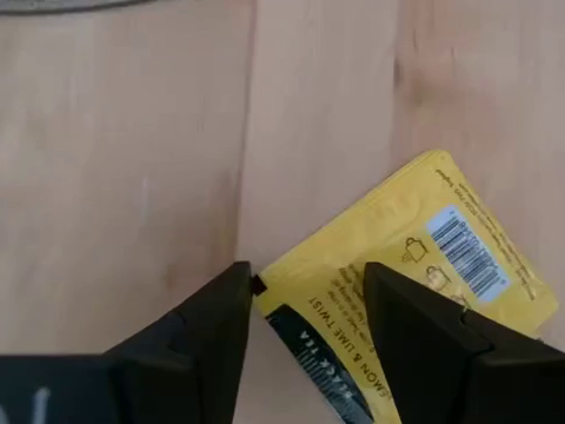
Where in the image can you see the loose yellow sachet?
(424, 277)

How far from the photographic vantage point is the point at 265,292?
0.104 metres

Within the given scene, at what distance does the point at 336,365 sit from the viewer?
104 mm

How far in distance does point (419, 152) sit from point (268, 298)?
0.065 metres

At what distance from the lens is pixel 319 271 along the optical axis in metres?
0.106

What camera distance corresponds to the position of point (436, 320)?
7.0 centimetres

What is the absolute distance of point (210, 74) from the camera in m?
0.108

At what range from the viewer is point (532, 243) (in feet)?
0.413

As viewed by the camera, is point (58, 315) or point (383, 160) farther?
point (383, 160)

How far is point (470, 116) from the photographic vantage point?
12.5 centimetres

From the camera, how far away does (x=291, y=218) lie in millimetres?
110

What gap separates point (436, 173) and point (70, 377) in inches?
4.24

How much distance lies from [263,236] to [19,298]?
6.5 centimetres

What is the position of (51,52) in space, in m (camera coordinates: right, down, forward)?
(-0.062, -0.043, 0.100)

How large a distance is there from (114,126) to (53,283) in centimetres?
4.4

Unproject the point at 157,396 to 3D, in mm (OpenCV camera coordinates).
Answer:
(-15, 21, 43)

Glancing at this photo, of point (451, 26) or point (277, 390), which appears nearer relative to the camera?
point (277, 390)
